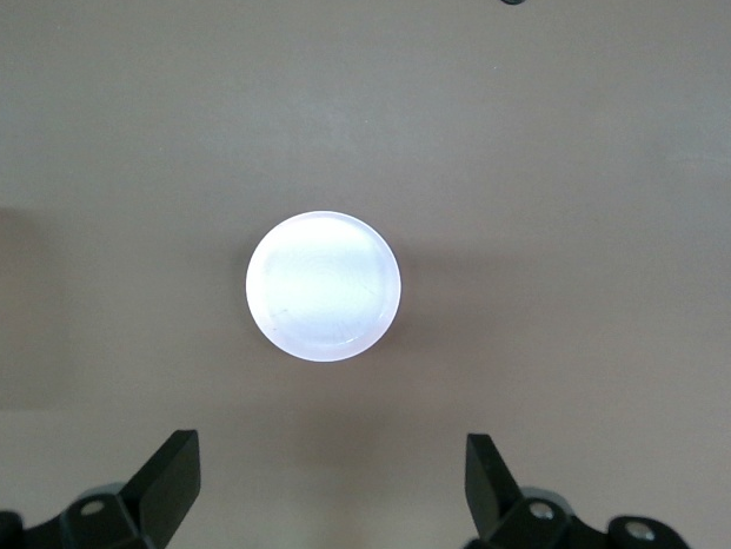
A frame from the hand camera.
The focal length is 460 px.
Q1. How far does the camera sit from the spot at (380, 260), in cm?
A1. 55 cm

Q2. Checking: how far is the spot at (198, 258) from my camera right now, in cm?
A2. 55 cm

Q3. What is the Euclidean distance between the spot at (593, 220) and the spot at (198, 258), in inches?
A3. 19 in

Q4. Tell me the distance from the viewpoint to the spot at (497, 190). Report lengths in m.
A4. 0.55 m

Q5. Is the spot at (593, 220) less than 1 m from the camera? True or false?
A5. true

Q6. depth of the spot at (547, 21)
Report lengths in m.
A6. 0.51 m

